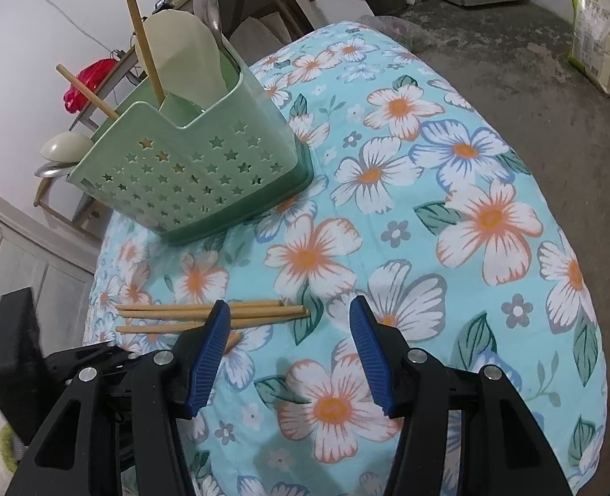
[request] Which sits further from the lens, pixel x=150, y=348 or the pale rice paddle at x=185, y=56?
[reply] Pixel x=150, y=348.
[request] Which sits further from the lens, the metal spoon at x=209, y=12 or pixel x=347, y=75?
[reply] Pixel x=347, y=75.
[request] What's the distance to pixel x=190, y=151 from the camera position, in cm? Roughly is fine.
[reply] 17 cm.
